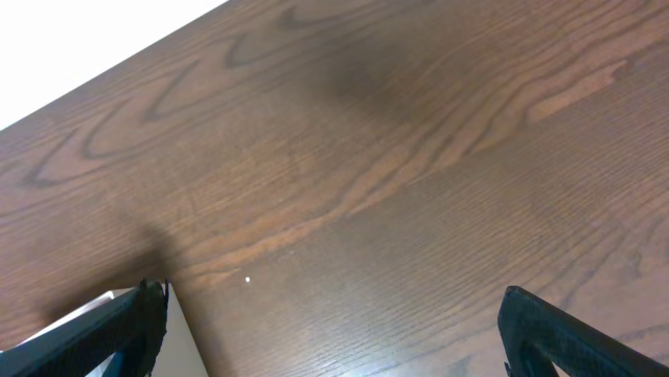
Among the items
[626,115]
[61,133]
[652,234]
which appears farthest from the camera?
[61,133]

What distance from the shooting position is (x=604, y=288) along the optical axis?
0.326 meters

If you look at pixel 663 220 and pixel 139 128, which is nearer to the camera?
pixel 663 220

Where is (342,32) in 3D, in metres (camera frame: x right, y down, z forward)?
(0.014, -0.196, 0.431)

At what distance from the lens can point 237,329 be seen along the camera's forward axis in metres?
0.384

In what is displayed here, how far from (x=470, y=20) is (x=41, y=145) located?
60.8 centimetres

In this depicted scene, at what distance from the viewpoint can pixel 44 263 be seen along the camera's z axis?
1.464 feet

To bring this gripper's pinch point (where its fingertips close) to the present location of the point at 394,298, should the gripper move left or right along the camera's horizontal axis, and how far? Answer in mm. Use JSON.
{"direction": "right", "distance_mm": 67}

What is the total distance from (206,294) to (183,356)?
6.7 cm

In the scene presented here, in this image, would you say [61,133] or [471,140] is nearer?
[471,140]

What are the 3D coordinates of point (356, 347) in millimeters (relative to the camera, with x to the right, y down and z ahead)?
(27, 169, 357)

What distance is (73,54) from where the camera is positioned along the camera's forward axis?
453mm

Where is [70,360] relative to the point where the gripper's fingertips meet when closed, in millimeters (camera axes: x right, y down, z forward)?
(-48, -3, -32)

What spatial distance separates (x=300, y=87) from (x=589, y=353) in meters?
0.405

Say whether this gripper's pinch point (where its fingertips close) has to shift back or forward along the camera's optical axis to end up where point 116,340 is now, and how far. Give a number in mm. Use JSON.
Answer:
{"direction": "back", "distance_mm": 21}

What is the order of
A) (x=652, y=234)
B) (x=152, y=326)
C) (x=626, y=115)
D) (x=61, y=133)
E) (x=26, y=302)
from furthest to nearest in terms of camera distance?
(x=61, y=133), (x=26, y=302), (x=626, y=115), (x=652, y=234), (x=152, y=326)

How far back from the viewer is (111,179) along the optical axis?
1.484 feet

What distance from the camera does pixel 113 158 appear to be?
1.504 feet

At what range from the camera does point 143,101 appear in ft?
1.533

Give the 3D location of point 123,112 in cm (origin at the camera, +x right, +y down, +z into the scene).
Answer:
(-29.0, -10.4, 47.0)

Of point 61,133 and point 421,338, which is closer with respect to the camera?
point 421,338

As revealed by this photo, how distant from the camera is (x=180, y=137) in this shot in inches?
17.52

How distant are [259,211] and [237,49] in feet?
0.730

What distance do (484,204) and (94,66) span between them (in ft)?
1.804

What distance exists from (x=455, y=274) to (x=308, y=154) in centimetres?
21.1

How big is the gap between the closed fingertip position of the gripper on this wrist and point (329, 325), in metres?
0.295

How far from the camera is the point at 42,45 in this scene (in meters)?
0.425
